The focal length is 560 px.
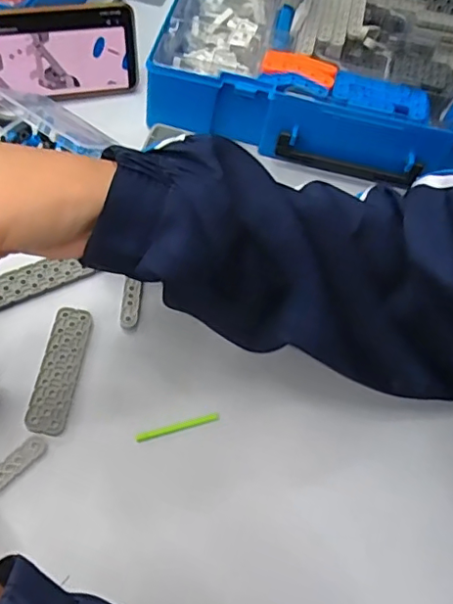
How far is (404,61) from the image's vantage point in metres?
0.509

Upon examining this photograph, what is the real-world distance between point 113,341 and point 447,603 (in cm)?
24.9

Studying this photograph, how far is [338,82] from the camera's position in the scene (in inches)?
18.14

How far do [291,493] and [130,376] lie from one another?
125 mm

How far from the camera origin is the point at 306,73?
46.2 centimetres

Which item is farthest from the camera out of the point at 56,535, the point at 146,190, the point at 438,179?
the point at 438,179

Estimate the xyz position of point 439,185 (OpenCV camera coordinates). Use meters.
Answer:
(0.125, -0.071, 0.347)

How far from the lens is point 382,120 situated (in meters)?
0.446

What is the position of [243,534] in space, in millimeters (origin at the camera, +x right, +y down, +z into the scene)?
(8, 137, 340)

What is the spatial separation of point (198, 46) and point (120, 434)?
0.363 meters

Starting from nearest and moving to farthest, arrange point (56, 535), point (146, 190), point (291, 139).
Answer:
point (146, 190), point (56, 535), point (291, 139)

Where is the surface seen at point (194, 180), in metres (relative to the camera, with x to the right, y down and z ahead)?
(-0.017, -0.060, 0.271)

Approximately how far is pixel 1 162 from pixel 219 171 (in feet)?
0.344

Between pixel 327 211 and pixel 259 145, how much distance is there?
19.4 centimetres

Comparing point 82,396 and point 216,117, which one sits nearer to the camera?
point 82,396

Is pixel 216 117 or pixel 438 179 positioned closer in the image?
pixel 438 179

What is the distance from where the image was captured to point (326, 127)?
0.460 meters

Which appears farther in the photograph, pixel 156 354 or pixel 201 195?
pixel 156 354

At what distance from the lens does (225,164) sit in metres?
0.283

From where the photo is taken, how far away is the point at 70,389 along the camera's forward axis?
353 millimetres

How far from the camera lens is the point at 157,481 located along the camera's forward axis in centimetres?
34.2

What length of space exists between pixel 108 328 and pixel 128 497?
11.2cm

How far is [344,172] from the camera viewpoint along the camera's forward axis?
0.491 m
